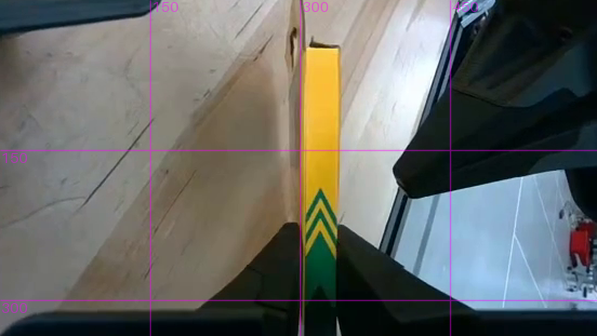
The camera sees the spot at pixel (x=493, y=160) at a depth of 11.1 centimetres.
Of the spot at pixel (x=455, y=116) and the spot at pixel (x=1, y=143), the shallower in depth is the spot at pixel (x=1, y=143).
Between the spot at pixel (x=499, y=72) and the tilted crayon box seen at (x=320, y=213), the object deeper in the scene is the spot at pixel (x=499, y=72).
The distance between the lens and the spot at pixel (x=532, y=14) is 11.3 centimetres.
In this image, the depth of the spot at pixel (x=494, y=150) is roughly 11.0 centimetres.
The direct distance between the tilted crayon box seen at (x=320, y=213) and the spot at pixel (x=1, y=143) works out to 8.6 centimetres.
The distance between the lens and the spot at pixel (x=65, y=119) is 9.9 centimetres.
